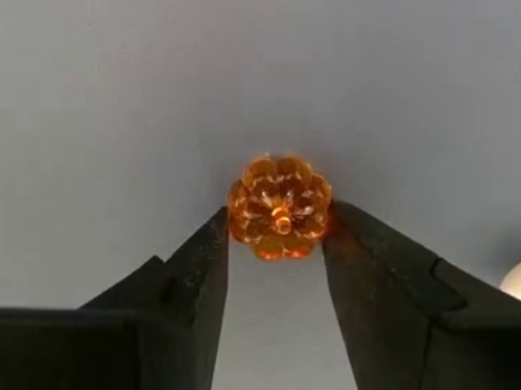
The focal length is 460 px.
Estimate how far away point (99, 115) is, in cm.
10.5
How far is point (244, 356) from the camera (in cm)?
11.5
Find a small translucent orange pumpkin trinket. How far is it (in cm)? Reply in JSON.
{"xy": [278, 199], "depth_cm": 9.5}
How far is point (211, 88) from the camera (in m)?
0.103
